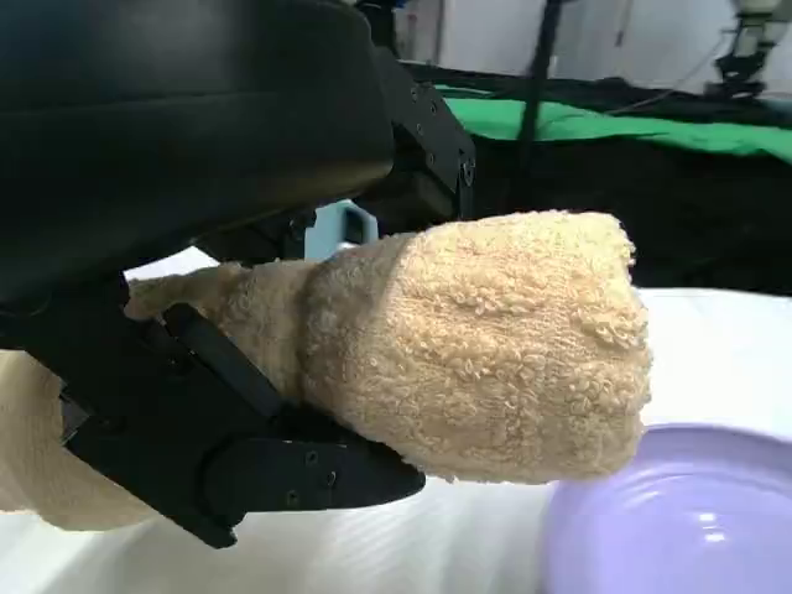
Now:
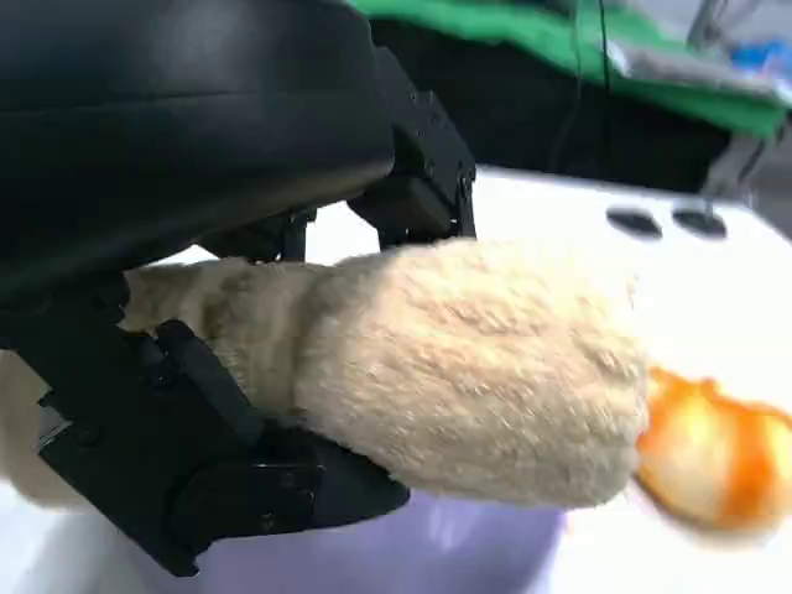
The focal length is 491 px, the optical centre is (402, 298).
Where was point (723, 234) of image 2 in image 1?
out of view
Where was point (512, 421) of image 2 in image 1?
moved
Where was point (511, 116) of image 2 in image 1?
[762, 232]
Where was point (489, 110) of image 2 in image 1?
[733, 226]
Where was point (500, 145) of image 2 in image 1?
[746, 263]
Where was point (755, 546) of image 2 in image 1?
out of view
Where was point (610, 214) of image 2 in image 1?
out of view
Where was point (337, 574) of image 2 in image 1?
out of view
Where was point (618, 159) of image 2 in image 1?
out of view
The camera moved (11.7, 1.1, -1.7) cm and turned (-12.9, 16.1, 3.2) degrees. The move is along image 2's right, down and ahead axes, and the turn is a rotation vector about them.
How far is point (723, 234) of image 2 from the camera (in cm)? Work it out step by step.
Same point in image 1: out of view, so can't triangulate
Estimated depth ~ 51.0 cm
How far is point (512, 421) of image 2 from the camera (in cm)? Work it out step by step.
Same point in image 1: it moved, so can't triangulate
Estimated depth ~ 8.6 cm
